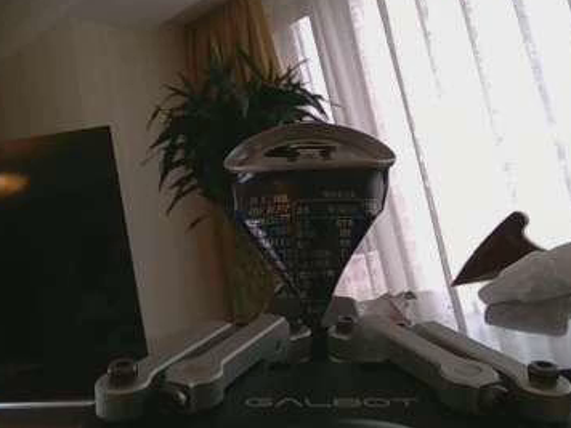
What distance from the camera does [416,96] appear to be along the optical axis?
270.2 centimetres

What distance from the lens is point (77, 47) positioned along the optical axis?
2.842 meters

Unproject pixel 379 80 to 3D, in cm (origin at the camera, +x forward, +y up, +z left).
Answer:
(280.7, 60.5, -42.4)

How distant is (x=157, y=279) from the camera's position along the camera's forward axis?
297.0cm

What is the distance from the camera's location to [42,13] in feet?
9.532

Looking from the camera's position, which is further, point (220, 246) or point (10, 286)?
point (220, 246)

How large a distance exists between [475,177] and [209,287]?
142.2 cm

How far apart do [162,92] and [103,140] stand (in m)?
0.661

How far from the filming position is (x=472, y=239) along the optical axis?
101.64 inches

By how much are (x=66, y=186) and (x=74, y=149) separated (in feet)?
0.522

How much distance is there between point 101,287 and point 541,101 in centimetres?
187.4

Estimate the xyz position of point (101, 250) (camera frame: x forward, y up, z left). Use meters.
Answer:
(2.572, -0.147, 0.747)

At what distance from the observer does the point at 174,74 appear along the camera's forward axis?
3.273 m

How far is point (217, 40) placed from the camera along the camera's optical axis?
3.213m

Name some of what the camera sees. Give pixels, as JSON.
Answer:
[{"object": "can", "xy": [307, 196]}]

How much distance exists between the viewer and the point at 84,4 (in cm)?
276.1

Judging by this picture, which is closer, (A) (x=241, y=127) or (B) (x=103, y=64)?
(A) (x=241, y=127)
